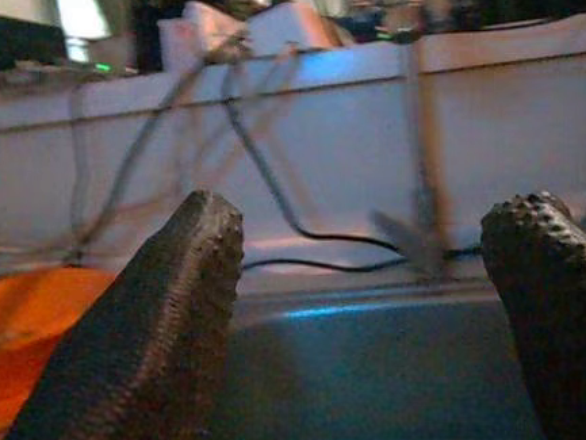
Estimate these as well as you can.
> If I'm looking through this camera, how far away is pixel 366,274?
I'd estimate 56.6 centimeters.
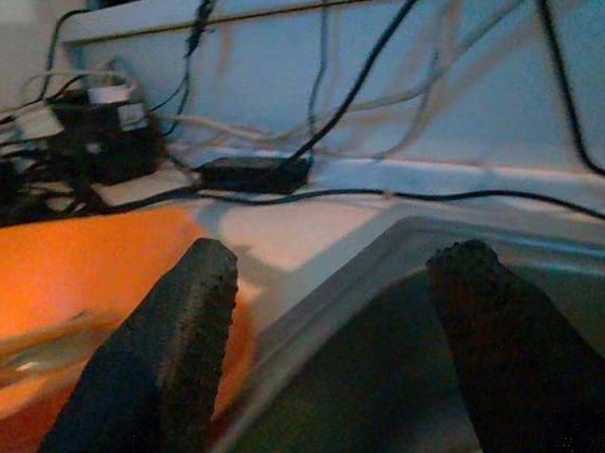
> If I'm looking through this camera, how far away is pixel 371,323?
I'd estimate 29.4 centimeters.
